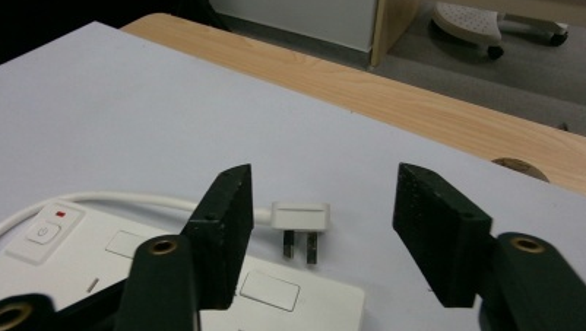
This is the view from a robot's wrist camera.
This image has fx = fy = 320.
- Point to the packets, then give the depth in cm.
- Not in view
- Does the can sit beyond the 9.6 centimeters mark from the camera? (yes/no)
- No can in view
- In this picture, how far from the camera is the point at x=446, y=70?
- 139.3 centimeters
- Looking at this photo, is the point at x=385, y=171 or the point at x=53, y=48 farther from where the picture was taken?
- The point at x=53, y=48
